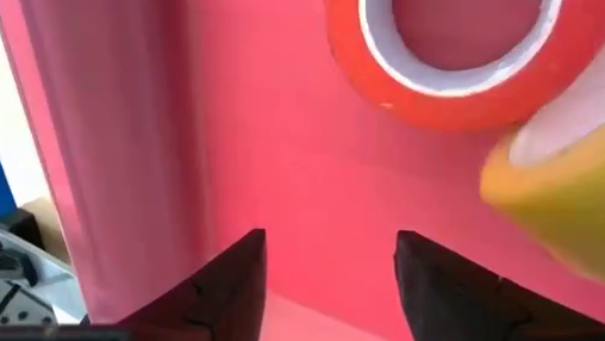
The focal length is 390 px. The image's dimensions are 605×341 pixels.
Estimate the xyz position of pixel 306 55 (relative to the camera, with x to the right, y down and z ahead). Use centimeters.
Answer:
(0.1, -3.9, 13.0)

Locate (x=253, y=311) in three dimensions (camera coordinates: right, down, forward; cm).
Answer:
(-1.1, 3.2, 8.6)

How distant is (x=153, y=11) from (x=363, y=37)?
83mm

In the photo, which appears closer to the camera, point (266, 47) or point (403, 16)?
point (403, 16)

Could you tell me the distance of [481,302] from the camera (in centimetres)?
6.5

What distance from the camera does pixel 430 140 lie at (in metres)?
0.126

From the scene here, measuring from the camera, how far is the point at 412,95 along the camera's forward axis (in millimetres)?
89

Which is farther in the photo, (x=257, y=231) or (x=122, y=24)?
(x=122, y=24)

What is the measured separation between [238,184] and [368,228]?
5.8 cm

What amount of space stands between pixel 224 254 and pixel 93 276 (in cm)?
8.9

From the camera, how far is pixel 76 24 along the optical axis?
0.374ft

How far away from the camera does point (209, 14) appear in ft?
0.453

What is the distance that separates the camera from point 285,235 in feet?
0.554

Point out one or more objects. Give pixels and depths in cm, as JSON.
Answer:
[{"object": "red tape roll", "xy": [444, 101], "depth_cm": 8.7}, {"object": "yellow tape roll", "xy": [586, 205], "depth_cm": 6.0}]

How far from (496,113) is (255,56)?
84mm

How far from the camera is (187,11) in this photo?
0.140 metres

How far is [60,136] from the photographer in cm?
12.0

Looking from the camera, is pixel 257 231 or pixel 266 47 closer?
pixel 257 231
